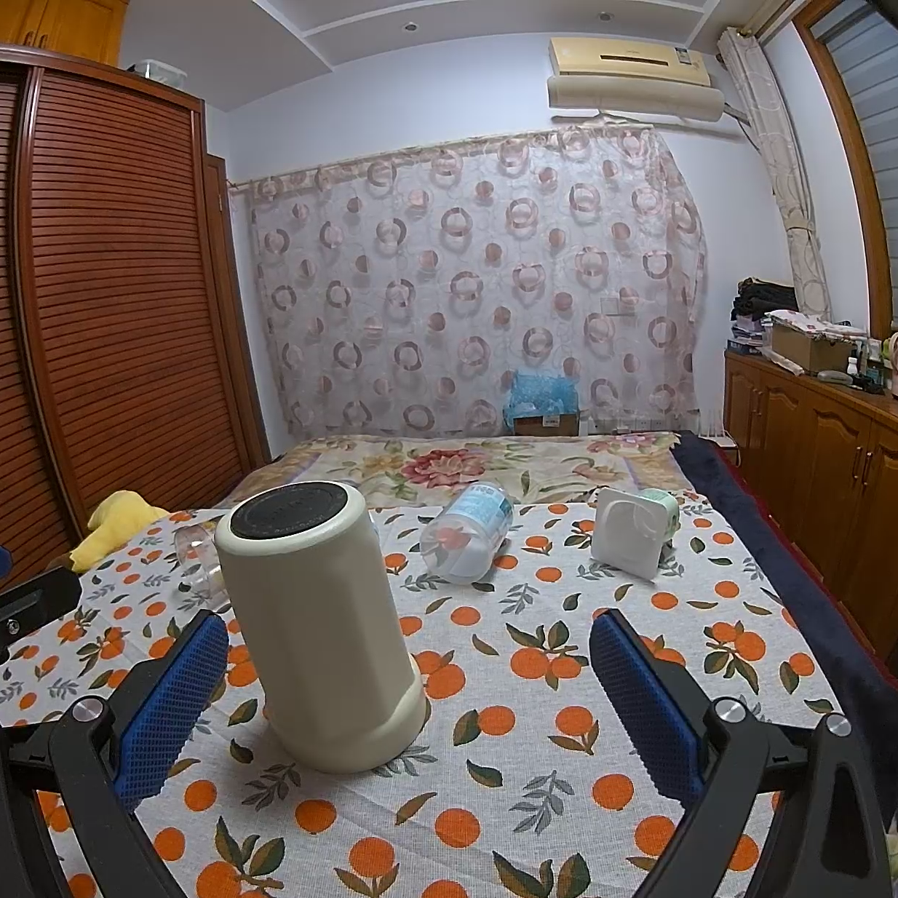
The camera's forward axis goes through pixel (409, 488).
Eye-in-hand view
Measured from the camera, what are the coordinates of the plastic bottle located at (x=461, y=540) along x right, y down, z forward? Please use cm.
(3.9, 3.7, 33.3)
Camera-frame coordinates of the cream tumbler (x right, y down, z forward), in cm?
(-4.0, 3.0, 16.4)
